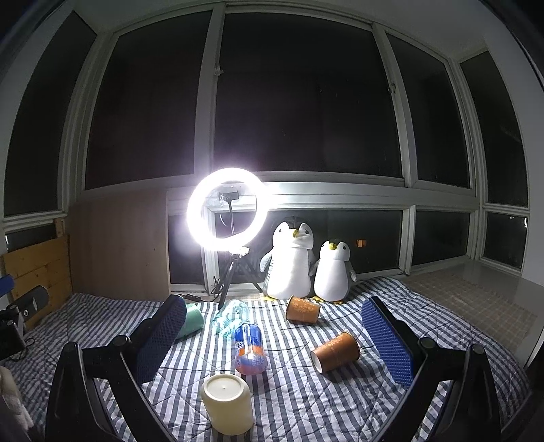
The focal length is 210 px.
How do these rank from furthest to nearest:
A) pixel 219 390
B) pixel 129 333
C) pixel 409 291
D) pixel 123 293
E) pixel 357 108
pixel 357 108, pixel 123 293, pixel 409 291, pixel 129 333, pixel 219 390

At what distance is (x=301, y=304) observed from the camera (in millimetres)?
545

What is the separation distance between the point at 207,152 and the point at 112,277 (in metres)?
0.60

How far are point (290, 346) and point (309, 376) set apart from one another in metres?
0.11

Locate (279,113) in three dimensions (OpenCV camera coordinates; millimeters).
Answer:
(25, -482, 734)

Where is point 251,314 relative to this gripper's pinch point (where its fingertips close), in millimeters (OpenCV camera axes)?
(-67, 202, 475)

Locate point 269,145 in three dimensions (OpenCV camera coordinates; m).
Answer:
(-0.014, -0.342, 0.751)

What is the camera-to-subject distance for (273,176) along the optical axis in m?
0.76

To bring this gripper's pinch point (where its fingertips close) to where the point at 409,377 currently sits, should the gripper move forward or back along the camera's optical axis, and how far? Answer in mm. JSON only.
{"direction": "back", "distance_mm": 76}

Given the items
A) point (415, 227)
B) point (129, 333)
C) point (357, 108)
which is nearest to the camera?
point (129, 333)

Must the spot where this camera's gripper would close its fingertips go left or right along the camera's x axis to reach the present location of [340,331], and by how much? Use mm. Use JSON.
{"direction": "right", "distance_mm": 174}

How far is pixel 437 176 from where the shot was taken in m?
0.82

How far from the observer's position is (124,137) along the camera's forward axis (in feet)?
2.13

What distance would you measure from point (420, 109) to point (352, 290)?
39.19 inches

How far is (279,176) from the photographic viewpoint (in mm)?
759

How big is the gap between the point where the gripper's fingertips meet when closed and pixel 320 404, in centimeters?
30.4

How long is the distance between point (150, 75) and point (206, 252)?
33.28 inches

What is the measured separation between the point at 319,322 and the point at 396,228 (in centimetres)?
62.4

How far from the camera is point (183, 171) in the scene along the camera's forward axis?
70.5 cm

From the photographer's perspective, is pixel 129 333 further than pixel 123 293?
No

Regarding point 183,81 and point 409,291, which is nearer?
point 409,291

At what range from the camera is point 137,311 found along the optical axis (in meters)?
0.56

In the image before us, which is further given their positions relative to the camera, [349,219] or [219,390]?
[349,219]

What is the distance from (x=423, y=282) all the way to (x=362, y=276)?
0.996 feet

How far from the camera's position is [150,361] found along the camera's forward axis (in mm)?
65

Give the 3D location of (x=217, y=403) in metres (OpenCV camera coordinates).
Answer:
(-0.074, 0.221, 0.205)

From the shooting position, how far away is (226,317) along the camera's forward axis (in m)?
0.50
